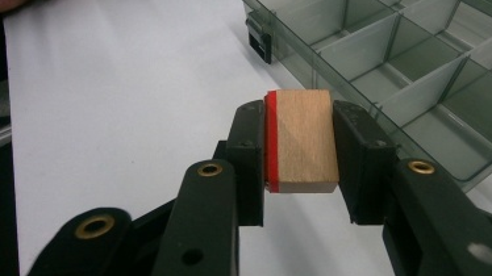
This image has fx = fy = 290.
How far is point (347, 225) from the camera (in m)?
0.146
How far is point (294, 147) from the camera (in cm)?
9.6
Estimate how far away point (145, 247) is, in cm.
6.4
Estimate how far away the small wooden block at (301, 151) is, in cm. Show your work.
Physical size ~ 3.6 cm
Edges: (300, 89), (302, 192)
Apparent size = sqrt((302 - 300)**2 + (192 - 89)**2) = 103 px
Depth = focal length * physical size / apparent size = 290 * 3.6 / 103 = 10.1 cm
